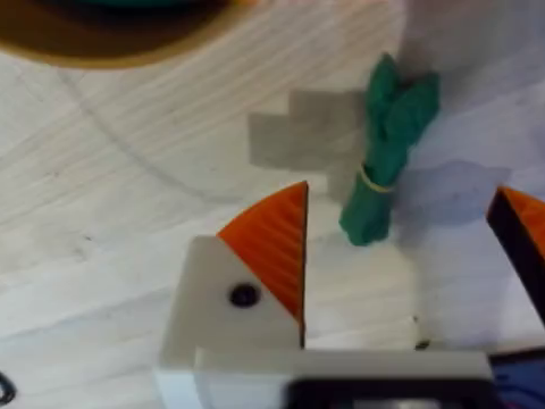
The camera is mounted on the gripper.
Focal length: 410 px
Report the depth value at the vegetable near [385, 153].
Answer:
Roughly 19.2 cm.
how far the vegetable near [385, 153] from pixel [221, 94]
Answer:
Roughly 9.2 cm.
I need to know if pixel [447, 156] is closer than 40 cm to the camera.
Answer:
Yes.
